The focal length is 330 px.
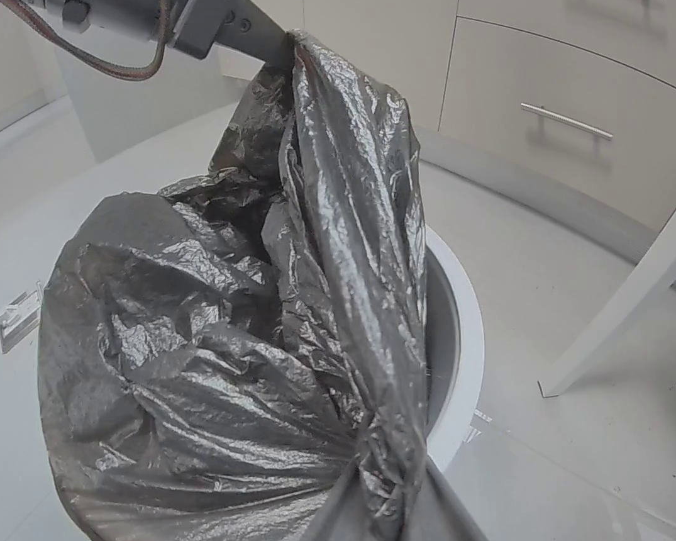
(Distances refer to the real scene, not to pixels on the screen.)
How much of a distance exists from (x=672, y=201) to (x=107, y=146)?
131.3 centimetres

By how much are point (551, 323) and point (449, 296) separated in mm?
369

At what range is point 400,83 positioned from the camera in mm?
597

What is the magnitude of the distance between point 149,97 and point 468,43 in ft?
2.877

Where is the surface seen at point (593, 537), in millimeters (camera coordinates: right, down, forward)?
(268, 294, 221)

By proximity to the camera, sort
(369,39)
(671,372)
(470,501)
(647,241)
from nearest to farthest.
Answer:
1. (470,501)
2. (671,372)
3. (647,241)
4. (369,39)

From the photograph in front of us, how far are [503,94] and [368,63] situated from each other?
292mm

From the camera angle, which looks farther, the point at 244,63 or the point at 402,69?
the point at 244,63

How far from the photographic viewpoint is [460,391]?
0.395 ft

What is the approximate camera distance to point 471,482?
0.289 m

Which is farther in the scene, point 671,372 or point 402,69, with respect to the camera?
point 402,69

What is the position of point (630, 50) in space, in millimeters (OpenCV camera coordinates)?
(392, -315, 290)

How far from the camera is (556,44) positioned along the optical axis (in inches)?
14.24

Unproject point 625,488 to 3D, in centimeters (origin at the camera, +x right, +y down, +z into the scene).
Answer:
(33.3, 26.2, 24.7)

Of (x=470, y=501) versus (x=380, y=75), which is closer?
(x=470, y=501)

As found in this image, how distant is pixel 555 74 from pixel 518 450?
1.759 ft

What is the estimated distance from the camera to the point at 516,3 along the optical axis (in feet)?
1.197

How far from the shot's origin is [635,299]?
0.206 metres

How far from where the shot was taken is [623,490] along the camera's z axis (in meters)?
0.246

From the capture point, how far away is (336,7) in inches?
22.65

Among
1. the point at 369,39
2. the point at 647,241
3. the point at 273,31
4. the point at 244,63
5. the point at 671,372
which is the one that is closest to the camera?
the point at 273,31

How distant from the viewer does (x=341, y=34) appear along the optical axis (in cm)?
61.1

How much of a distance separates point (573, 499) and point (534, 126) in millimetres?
550
